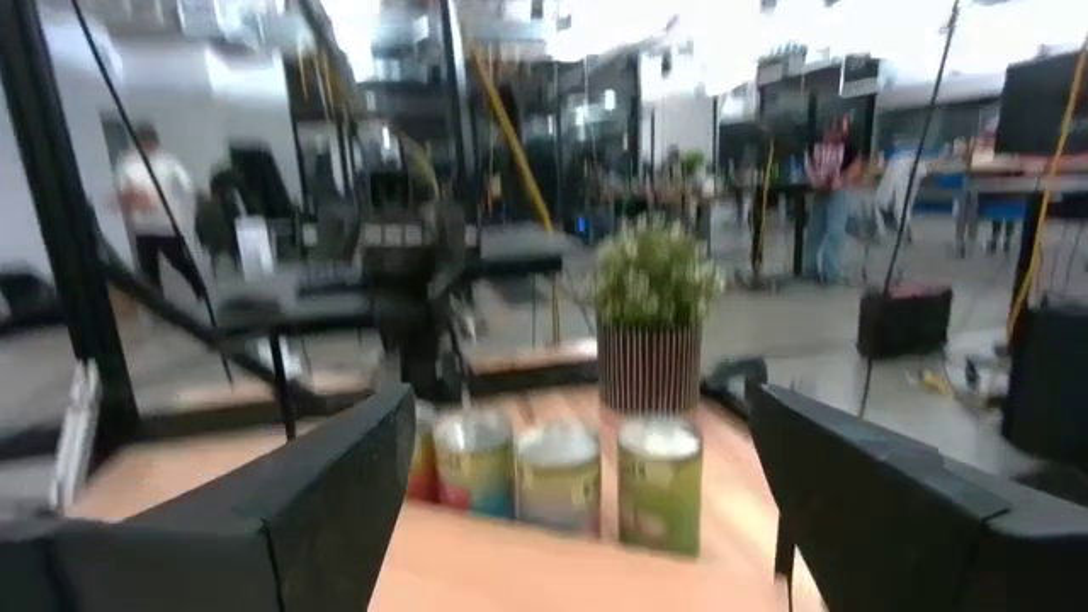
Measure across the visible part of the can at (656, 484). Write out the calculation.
Real size ≈ 6.1 cm
Endpoints: (619, 484), (701, 486)
Size in pixels = √((701 − 619)² + (486 − 484)²) = 82 px
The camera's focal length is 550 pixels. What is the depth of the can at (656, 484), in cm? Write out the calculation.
Depth = focal length × real size ÷ size in pixels = 550 × 6.1 ÷ 82 = 40.9 cm
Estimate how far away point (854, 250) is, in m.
4.403
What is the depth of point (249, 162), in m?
3.595
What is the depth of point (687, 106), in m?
4.424
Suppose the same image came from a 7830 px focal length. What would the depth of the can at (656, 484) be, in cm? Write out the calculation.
Depth = focal length × real size ÷ size in pixels = 7830 × 6.1 ÷ 82 = 582.5 cm
